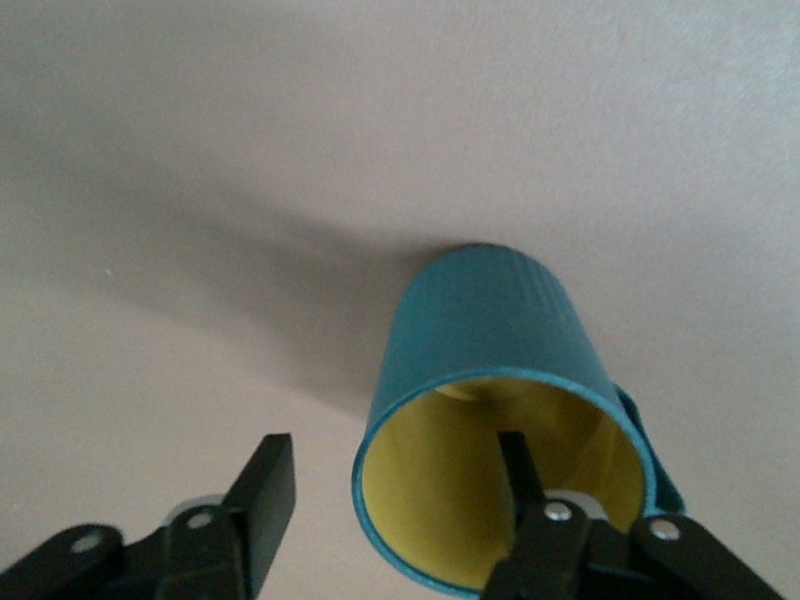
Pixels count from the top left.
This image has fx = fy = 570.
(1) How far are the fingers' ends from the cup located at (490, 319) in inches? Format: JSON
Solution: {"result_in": 1.9}
